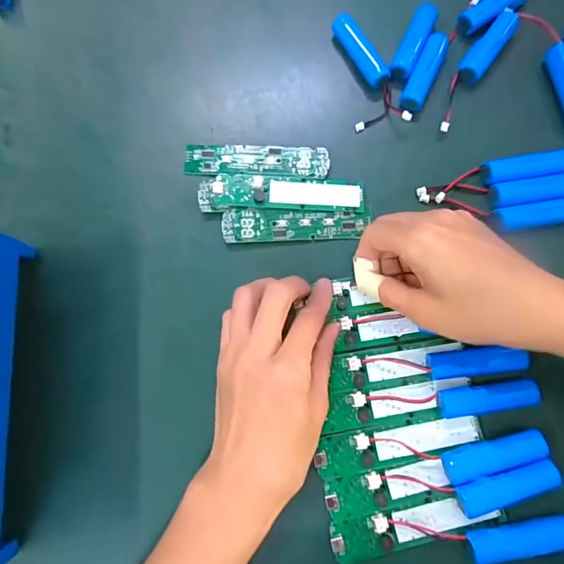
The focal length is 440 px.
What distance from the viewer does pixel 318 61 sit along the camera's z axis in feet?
1.204

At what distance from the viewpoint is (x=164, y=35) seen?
37.6 cm

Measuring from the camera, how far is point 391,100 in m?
0.356

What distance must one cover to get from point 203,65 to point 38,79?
14.1 cm

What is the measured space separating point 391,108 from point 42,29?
0.312 metres

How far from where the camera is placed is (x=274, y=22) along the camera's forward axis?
371mm

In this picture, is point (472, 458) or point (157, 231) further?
point (157, 231)

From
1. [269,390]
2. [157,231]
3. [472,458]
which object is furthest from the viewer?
[157,231]

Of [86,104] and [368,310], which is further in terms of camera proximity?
[86,104]

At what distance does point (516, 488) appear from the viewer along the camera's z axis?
0.299m

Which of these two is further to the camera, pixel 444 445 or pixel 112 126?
pixel 112 126

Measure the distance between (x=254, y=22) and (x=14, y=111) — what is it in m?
0.217

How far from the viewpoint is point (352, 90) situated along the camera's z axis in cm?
36.4

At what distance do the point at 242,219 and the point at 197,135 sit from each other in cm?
8.5

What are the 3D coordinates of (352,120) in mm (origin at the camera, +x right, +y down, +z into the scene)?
(59, -135, 357)

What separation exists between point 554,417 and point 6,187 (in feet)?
1.461

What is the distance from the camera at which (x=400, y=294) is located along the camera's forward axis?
28.9 cm

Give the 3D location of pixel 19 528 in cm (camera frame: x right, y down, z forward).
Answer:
(-18.3, 17.0, 33.1)

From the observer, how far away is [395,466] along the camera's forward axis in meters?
0.315

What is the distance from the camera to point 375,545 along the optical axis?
1.008 ft

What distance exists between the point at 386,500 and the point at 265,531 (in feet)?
0.278

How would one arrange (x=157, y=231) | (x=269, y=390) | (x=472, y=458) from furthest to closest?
(x=157, y=231) → (x=472, y=458) → (x=269, y=390)

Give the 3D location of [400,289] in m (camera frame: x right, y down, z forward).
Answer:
(0.078, 0.004, 0.290)
